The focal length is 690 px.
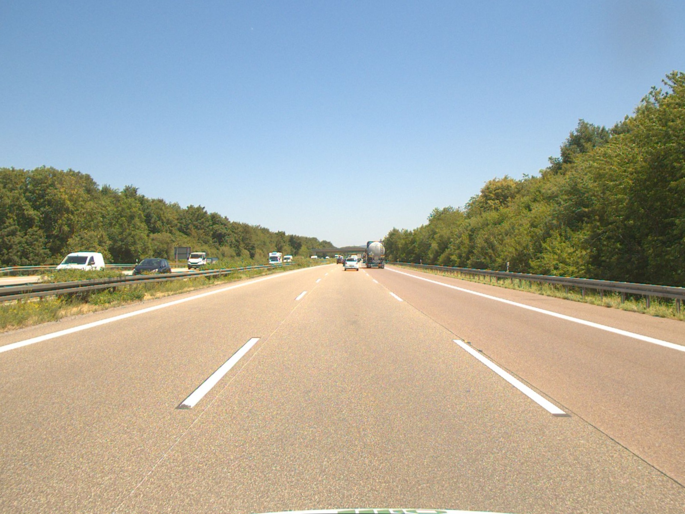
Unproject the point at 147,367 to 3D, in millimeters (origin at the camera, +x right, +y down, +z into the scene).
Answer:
(-2671, 1435, 9515)

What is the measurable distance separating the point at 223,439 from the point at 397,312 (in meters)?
13.8

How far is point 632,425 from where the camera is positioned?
6.35 m

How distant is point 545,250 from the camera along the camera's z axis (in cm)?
4580

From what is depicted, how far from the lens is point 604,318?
57.9 feet

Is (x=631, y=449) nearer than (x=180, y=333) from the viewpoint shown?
Yes

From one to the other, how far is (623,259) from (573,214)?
50.1ft

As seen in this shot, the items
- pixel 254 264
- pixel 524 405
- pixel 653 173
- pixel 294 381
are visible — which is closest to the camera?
pixel 524 405

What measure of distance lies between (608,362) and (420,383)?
3501 millimetres

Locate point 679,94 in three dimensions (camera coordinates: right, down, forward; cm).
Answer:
(1499, -691, 3043)

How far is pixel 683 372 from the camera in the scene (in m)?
9.26

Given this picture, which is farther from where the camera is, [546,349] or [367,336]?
[367,336]

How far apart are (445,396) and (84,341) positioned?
7.49 m

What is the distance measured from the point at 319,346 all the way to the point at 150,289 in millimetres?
18547

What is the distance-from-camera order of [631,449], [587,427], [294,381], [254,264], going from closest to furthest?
[631,449] < [587,427] < [294,381] < [254,264]

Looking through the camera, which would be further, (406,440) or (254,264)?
(254,264)

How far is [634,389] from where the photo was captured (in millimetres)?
8040

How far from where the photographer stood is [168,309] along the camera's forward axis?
19.6 m

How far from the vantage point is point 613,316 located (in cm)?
1831

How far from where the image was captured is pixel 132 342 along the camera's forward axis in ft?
40.5

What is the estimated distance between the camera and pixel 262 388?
321 inches

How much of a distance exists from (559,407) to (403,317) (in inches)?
417

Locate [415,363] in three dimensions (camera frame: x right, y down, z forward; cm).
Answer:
(107, 147, 1006)
